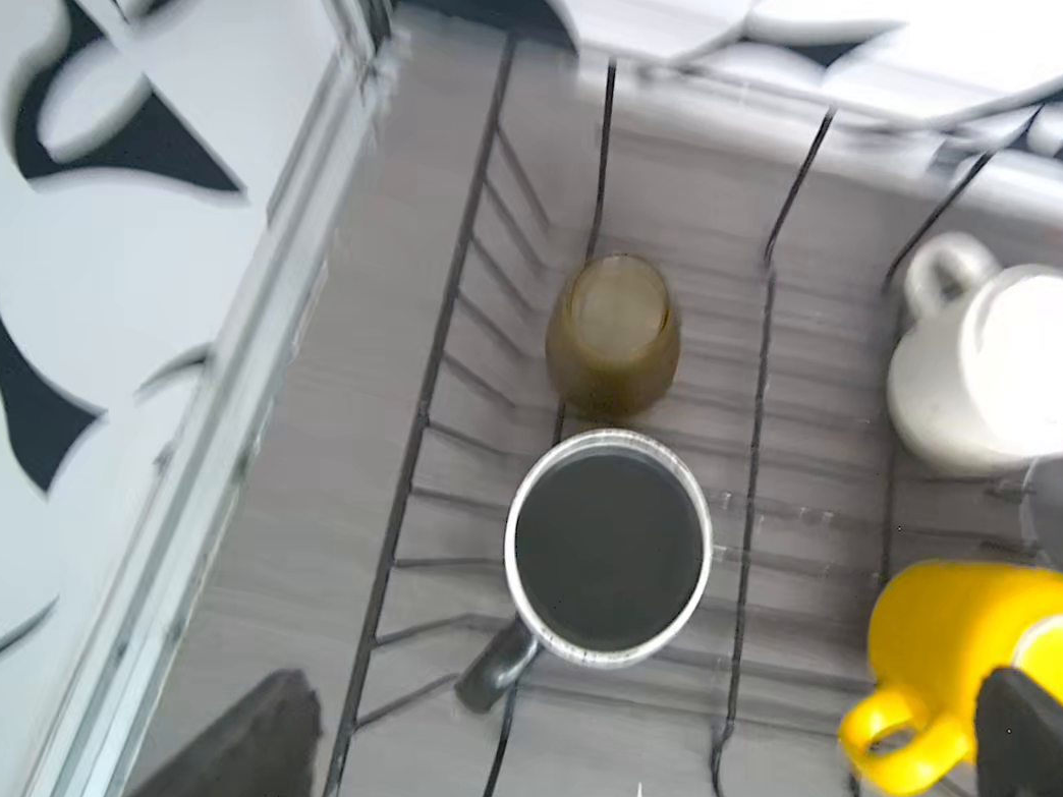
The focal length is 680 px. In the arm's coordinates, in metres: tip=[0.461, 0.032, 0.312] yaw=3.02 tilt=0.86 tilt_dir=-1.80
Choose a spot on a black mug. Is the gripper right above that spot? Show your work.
Black mug: at (609, 534)
Spot straight below the gripper: (581, 657)
Error right in the picture ≈ 0.011 m
Error up in the picture ≈ 0.040 m
Picture right, in the arm's axes = (cos(yaw), sin(yaw)) = (cos(3.02), sin(3.02)) = (-0.993, 0.121)
Picture up, in the arm's axes = (-sin(yaw), cos(yaw)) = (-0.121, -0.993)
Move = error right · picture right + error up · picture up = 0.011 · (-0.993, 0.121) + 0.040 · (-0.121, -0.993) = (-0.016, -0.038) m
New position = tip + move = (0.461, 0.032) + (-0.016, -0.038) = (0.445, -0.006) m
Distance to move = √((-0.016)² + (-0.038)²) = 0.041 m
Lined up (within 0.02 m)? 0.041 ≥ 0.02, so no
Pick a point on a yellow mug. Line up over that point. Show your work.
Yellow mug: at (962, 619)
Spot straight below the gripper: (581, 657)
Error right in the picture ≈ 0.158 m
Error up in the picture ≈ 0.010 m
Picture right, in the arm's axes = (cos(yaw), sin(yaw)) = (cos(3.02), sin(3.02)) = (-0.993, 0.121)
Picture up, in the arm's axes = (-sin(yaw), cos(yaw)) = (-0.121, -0.993)
Move = error right · picture right + error up · picture up = 0.158 · (-0.993, 0.121) + 0.010 · (-0.121, -0.993) = (-0.158, 0.009) m
New position = tip + move = (0.461, 0.032) + (-0.158, 0.009) = (0.303, 0.041) m
Distance to move = √((-0.158)² + 0.009²) = 0.158 m
Lined up before the move (within 0.02 m)? 0.158 ≥ 0.02, so no
